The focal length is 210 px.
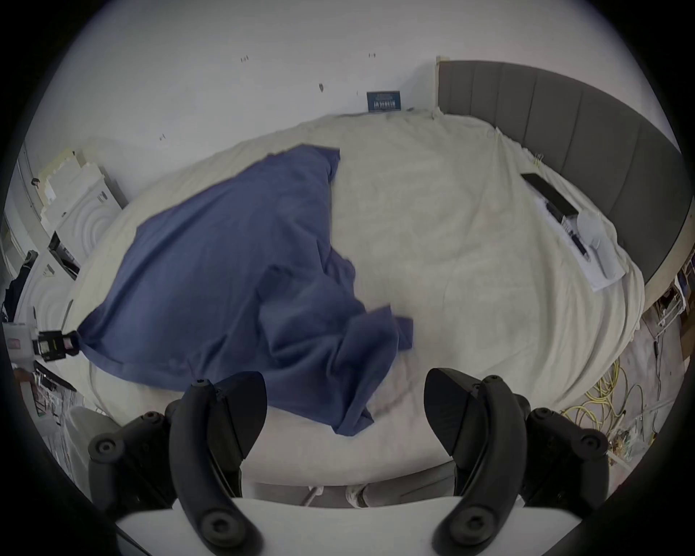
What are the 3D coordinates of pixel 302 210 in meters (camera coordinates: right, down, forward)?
(-0.066, -0.098, 0.282)

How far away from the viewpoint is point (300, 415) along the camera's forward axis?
14.6 centimetres

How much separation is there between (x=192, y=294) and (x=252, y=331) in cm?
13.1

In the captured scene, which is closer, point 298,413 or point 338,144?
point 298,413

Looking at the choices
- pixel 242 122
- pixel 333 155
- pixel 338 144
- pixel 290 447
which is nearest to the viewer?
pixel 290 447

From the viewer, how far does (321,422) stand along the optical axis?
0.468ft

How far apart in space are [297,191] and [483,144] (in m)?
0.513

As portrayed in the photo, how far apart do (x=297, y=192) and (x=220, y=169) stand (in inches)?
18.18

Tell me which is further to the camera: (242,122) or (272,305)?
(242,122)

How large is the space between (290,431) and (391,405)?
8.9 cm

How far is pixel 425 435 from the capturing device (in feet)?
0.421

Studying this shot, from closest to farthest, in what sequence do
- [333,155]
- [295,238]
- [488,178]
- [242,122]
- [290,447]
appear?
[290,447] → [295,238] → [488,178] → [333,155] → [242,122]

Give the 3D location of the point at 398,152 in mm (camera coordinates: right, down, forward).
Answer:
(113, -281, 394)

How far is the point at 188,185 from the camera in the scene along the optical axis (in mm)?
528

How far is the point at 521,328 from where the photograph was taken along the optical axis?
159 mm

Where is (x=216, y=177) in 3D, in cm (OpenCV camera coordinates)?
(-39.6, -30.5, 49.1)

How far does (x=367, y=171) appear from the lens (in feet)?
1.161

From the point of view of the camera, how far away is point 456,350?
163 mm

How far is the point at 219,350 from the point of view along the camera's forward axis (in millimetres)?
194

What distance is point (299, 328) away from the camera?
178 mm

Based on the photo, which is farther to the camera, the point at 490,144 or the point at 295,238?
the point at 490,144

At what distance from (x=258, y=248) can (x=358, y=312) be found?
0.553 ft

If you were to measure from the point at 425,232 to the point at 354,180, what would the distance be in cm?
16.9
